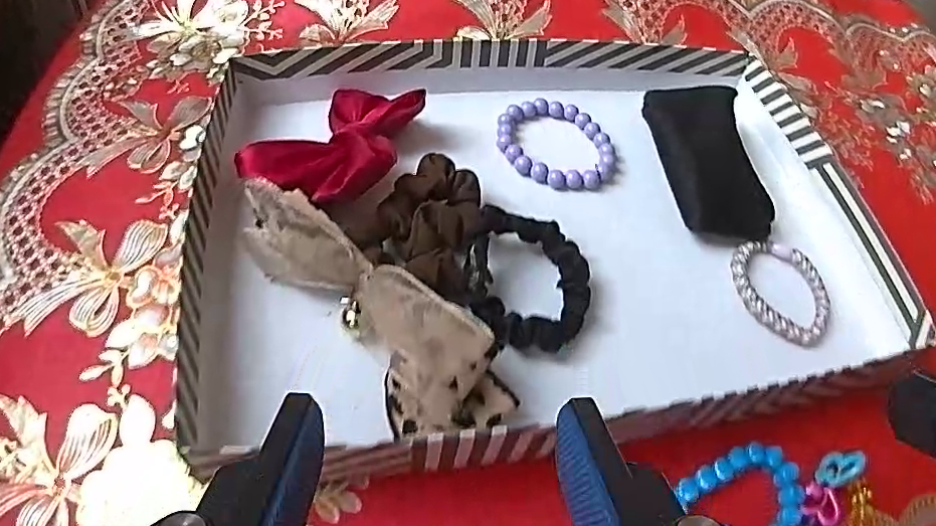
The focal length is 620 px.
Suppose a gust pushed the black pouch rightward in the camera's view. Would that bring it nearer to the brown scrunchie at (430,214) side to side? No.
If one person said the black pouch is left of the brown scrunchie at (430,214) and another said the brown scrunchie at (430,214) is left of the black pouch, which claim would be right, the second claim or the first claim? The second claim.
